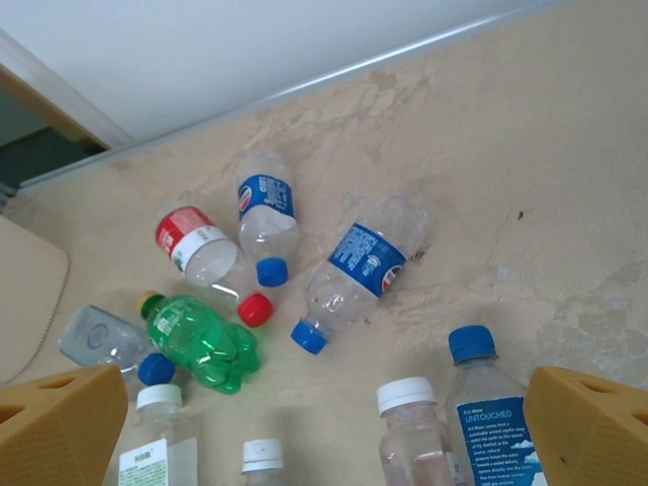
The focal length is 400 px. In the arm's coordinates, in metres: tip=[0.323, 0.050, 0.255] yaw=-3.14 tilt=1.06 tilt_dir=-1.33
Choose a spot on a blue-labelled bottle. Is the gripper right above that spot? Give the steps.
Blue-labelled bottle: at (493, 448)
Spot straight below the gripper: (449, 444)
Offset right in the picture ≈ 0.026 m
Offset up in the picture ≈ -0.003 m
Picture right, in the arm's axes = (cos(yaw), sin(yaw)) = (cos(-3.14), sin(-3.14)) = (-1.000, -0.002)
Picture up, in the arm's axes = (-sin(yaw), cos(yaw)) = (0.002, -1.000)
Move = offset right × picture right + offset up × picture up = 0.026 × (-1.000, -0.002) + (-0.003) × (0.002, -1.000) = (-0.026, 0.003) m
Goal = tip + move = (0.323, 0.050) + (-0.026, 0.003) = (0.297, 0.053) m
Length of the move = √((-0.026)² + 0.003²) = 0.026 m
Lined up (within 0.02 m)? 0.026 ≥ 0.02, so no
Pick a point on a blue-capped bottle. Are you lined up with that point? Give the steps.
Blue-capped bottle: at (360, 268)
Spot straight below the gripper: (449, 444)
Offset right in the picture ≈ -0.050 m
Offset up in the picture ≈ 0.129 m
Picture right, in the arm's axes = (cos(yaw), sin(yaw)) = (cos(-3.14), sin(-3.14)) = (-1.000, -0.002)
Picture up, in the arm's axes = (-sin(yaw), cos(yaw)) = (0.002, -1.000)
Move = offset right × picture right + offset up × picture up = -0.050 × (-1.000, -0.002) + 0.129 × (0.002, -1.000) = (0.050, -0.129) m
Goal = tip + move = (0.323, 0.050) + (0.050, -0.129) = (0.373, -0.079) m
Length of the move = √(0.050² + (-0.129)²) = 0.138 m
Lined up (within 0.02 m)? 0.138 ≥ 0.02, so no
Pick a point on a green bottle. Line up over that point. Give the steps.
Green bottle: at (204, 343)
Spot straight below the gripper: (449, 444)
Offset right in the picture ≈ -0.198 m
Offset up in the picture ≈ 0.084 m
Picture right, in the arm's axes = (cos(yaw), sin(yaw)) = (cos(-3.14), sin(-3.14)) = (-1.000, -0.002)
Picture up, in the arm's axes = (-sin(yaw), cos(yaw)) = (0.002, -1.000)
Move = offset right × picture right + offset up × picture up = -0.198 × (-1.000, -0.002) + 0.084 × (0.002, -1.000) = (0.198, -0.084) m
Goal = tip + move = (0.323, 0.050) + (0.198, -0.084) = (0.521, -0.034) m
Length of the move = √(0.198² + (-0.084)²) = 0.215 m
Lined up to begin with (within 0.02 m)? 0.215 ≥ 0.02, so no
